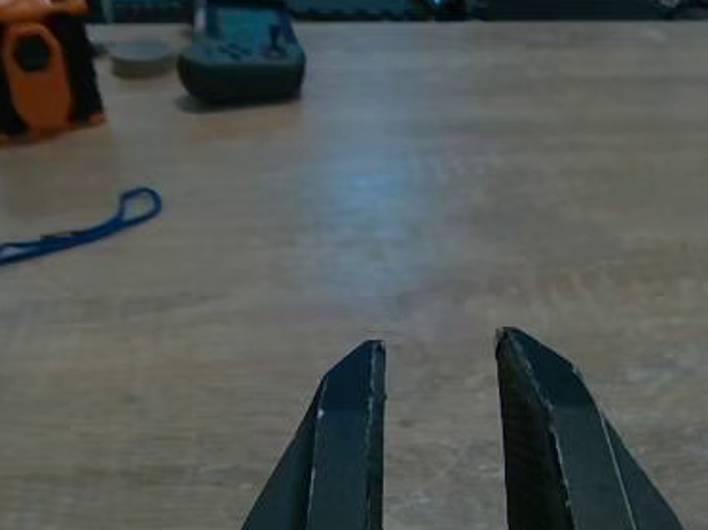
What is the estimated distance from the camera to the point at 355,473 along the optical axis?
78 millimetres

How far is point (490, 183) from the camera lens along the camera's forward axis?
0.489 metres

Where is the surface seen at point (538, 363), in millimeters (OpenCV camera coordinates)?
(22, 12, 94)

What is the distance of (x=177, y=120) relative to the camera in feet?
1.867

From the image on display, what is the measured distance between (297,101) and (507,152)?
169 mm

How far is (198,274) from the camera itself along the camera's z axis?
1.325ft

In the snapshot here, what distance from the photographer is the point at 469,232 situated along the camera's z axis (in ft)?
1.441

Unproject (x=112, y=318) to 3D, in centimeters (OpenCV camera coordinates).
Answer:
(-11.2, 2.5, 37.4)

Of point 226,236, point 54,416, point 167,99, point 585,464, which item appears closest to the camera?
point 585,464

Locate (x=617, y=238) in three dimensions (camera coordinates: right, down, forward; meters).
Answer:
(0.148, -0.015, 0.434)

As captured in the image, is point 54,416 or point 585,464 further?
point 54,416

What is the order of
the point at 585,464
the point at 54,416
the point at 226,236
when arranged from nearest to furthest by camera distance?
1. the point at 585,464
2. the point at 54,416
3. the point at 226,236

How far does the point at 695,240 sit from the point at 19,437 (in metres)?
0.351

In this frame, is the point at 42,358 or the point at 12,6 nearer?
the point at 42,358

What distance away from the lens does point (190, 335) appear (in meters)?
0.363

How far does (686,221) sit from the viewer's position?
0.451m

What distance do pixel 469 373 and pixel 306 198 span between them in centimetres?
17.4

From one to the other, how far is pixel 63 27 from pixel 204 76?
0.321ft

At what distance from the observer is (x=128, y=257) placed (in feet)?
1.372

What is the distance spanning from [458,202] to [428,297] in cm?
9.9

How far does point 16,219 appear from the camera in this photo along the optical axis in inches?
17.80

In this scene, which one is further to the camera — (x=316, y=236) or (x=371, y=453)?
(x=316, y=236)
